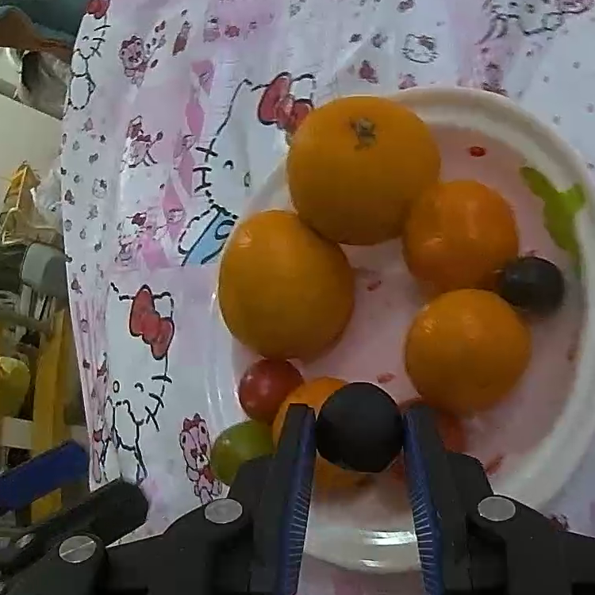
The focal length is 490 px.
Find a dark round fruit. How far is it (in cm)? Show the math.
Position in the image: (358, 424)
Opposite edges: (359, 382), (359, 471)
Apparent size = 471 − 382 = 89 px
Real size ≈ 2.3 cm
Distance from the camera = focal length × real size ÷ apparent size = 490 × 2.3 ÷ 89 = 12.7 cm
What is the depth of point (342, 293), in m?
0.205
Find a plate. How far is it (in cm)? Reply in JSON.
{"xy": [530, 441], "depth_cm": 14.9}
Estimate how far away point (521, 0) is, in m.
0.191
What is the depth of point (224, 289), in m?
0.204
